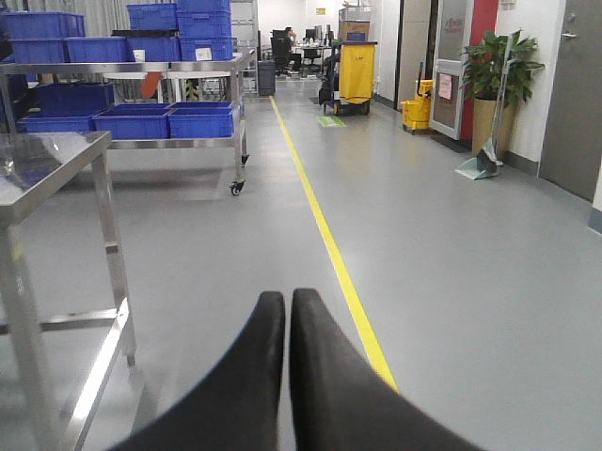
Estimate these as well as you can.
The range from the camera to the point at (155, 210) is 113 in.
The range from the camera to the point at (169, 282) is 80 in.
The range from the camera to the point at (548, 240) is 95 in.
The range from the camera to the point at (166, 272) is 84 in.
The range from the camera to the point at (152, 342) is 65 in.
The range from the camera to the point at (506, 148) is 146 in.
